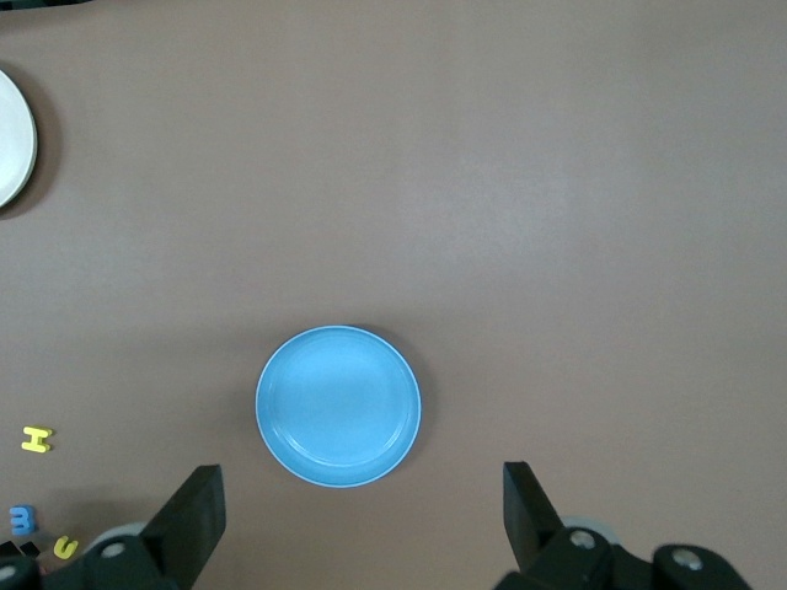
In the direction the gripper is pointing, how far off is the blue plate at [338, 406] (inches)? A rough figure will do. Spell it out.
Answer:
sixteen inches
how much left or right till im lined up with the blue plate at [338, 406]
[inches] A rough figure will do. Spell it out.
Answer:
two inches left
